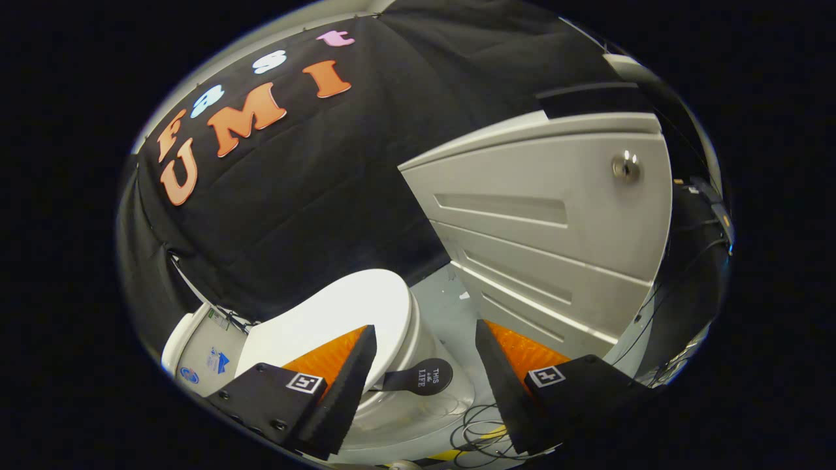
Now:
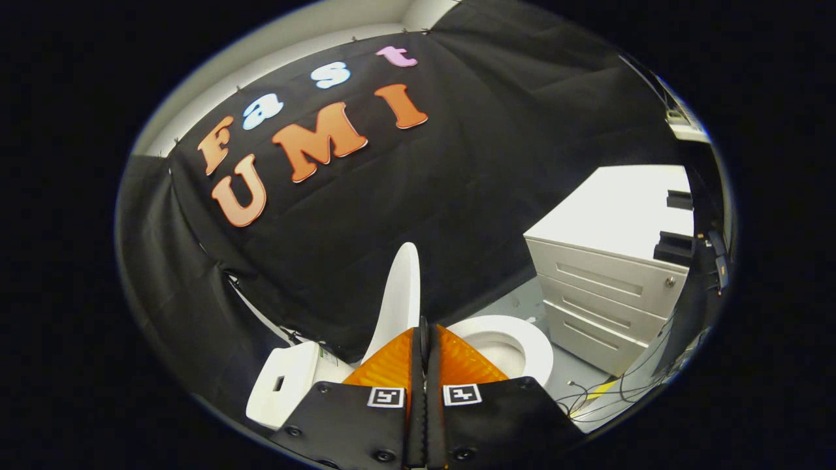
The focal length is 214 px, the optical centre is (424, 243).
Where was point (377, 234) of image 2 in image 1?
[290, 201]
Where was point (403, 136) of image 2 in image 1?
[323, 104]
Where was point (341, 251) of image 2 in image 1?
[258, 221]
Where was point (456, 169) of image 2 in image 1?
[374, 131]
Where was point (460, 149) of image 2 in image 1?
[380, 112]
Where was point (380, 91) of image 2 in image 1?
[308, 68]
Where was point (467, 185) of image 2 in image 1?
[386, 147]
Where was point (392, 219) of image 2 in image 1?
[305, 183]
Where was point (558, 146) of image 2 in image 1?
[492, 106]
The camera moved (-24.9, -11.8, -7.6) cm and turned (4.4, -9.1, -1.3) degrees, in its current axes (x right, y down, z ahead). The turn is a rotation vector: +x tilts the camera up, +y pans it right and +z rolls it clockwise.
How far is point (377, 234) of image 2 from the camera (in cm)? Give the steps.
In image 1: (290, 201)
Lens distortion: too large to triangulate
Estimated depth ≈ 103.1 cm
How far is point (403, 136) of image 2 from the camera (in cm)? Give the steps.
In image 1: (323, 104)
Lens distortion: too large to triangulate
Estimated depth ≈ 93.4 cm
